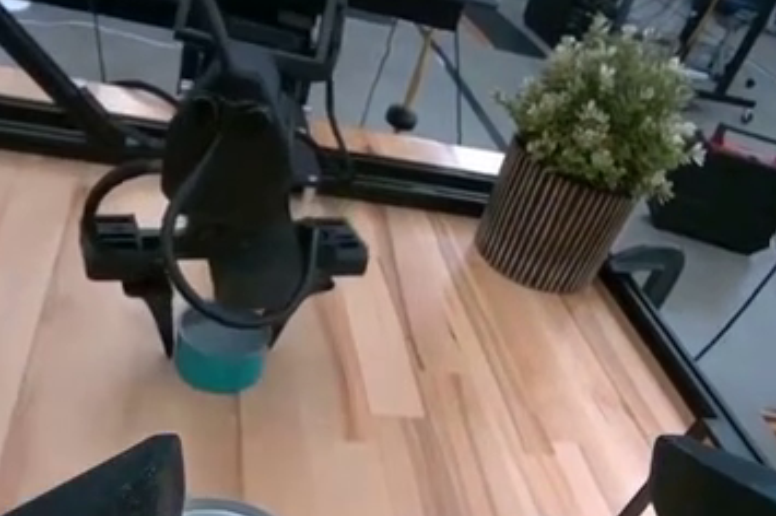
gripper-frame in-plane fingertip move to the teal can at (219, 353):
10.6 centimeters to the left, 11.7 centimeters down
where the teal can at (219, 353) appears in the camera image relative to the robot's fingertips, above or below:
above
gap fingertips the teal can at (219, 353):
37.7 centimeters
